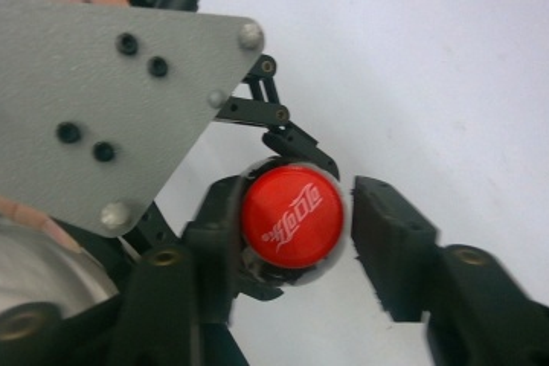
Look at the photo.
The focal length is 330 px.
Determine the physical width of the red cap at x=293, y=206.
2.9 cm
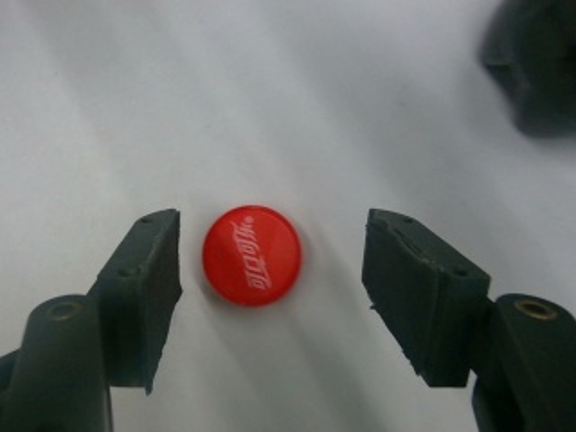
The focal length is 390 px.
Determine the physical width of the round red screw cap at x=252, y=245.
3.1 cm
